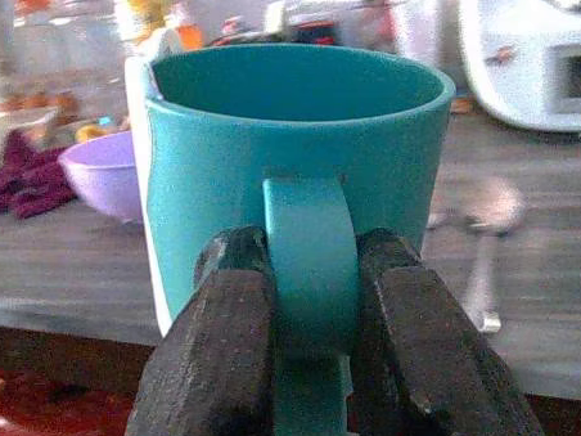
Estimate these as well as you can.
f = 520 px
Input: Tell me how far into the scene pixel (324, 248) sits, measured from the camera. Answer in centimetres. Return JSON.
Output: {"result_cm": 8.4}
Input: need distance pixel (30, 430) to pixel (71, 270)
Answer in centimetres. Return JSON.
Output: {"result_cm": 31.9}
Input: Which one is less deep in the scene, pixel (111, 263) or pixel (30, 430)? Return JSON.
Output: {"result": "pixel (111, 263)"}
